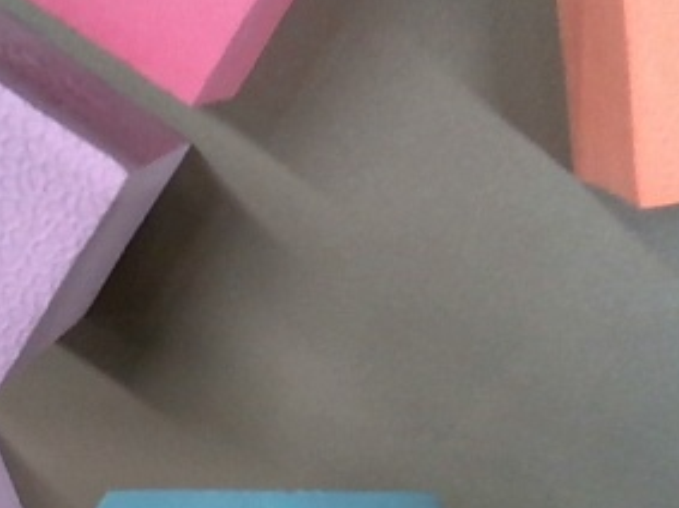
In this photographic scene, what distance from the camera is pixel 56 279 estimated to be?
0.194m

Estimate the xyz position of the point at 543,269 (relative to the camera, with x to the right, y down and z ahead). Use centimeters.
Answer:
(5.5, 0.5, 25.3)

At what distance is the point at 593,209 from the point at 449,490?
0.089m

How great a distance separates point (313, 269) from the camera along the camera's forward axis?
10.07 inches

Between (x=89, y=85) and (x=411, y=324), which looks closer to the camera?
(x=89, y=85)

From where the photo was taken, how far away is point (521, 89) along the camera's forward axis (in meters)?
0.244

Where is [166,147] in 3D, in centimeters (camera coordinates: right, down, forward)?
(-4.1, -2.5, 22.7)

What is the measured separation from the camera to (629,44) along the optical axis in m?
0.181

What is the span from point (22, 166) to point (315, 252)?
88 mm

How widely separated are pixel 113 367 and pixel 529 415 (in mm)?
119

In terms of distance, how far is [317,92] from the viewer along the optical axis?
0.808 feet

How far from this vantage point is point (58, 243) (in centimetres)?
19.2

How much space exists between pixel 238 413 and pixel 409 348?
53mm

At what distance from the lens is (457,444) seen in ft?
0.867

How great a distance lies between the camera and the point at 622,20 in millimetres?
183

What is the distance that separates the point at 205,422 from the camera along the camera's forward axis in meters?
0.266

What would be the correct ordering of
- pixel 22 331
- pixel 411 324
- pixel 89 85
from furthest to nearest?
pixel 411 324
pixel 89 85
pixel 22 331

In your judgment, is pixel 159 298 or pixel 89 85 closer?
pixel 89 85

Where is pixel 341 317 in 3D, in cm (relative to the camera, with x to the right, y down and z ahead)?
(0.1, 1.8, 25.8)

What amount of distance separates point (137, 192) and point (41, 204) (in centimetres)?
2.8

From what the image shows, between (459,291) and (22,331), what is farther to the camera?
(459,291)

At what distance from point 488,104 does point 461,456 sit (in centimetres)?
9.8

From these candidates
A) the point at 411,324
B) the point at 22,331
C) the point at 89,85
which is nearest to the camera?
the point at 22,331
